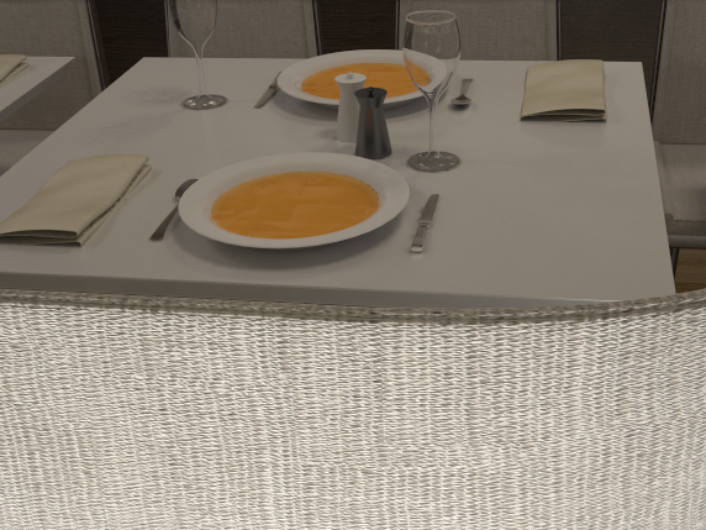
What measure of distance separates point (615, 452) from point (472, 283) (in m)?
0.70

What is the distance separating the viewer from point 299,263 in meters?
1.41

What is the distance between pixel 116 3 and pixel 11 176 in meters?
2.19

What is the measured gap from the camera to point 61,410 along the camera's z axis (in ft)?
2.23

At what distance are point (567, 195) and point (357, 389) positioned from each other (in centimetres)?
98

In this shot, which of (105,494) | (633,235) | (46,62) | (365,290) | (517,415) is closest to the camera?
(517,415)

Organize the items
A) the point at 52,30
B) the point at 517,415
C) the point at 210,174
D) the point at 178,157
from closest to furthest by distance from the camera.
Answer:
the point at 517,415 < the point at 210,174 < the point at 178,157 < the point at 52,30

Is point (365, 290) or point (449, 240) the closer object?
point (365, 290)

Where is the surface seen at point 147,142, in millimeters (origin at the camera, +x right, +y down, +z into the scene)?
(-343, -204, 1827)

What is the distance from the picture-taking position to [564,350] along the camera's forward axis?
615 mm

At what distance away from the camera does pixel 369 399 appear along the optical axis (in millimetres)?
635

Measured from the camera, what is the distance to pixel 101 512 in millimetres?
710

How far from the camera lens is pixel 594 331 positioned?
61 centimetres

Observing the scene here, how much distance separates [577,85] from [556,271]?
2.22ft

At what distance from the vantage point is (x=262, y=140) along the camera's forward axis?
1.81 metres

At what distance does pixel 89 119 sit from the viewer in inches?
76.6

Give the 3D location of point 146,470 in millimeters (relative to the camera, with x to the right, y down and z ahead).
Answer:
(-129, 128, 688)

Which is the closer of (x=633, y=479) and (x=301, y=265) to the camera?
(x=633, y=479)

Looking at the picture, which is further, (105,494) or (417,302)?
(417,302)

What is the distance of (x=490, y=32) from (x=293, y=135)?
83 cm

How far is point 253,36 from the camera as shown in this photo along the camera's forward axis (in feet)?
8.48

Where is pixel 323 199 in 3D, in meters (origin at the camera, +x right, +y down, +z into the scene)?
(-0.04, -0.09, 1.54)

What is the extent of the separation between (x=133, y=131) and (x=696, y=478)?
1388mm
